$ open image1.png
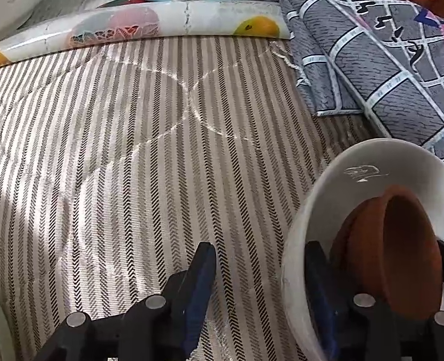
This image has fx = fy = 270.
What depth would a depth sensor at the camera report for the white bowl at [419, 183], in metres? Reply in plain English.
Roughly 0.118 m.

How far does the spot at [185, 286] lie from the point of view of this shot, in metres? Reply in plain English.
The depth is 0.088 m.

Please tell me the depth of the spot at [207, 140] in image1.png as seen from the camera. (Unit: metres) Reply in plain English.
The depth is 0.168 m.

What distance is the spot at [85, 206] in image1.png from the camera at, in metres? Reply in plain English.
I'd estimate 0.140 m.

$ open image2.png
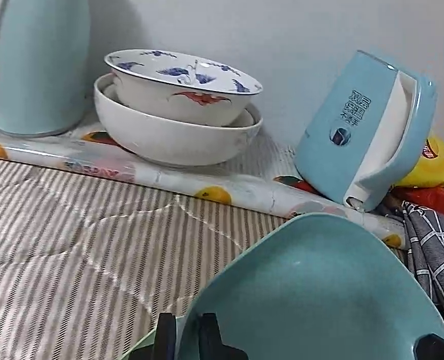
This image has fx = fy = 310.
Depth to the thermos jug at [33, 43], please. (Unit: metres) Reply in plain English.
Its depth is about 0.268 m.

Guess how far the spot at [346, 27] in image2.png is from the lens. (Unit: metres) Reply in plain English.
It's about 0.407 m away.

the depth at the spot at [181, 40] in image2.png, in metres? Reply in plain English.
0.413 m or so.

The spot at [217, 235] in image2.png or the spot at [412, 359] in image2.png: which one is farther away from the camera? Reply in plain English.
The spot at [217, 235] in image2.png is further away.

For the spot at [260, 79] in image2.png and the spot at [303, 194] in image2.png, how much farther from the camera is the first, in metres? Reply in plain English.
0.099 m more distance.

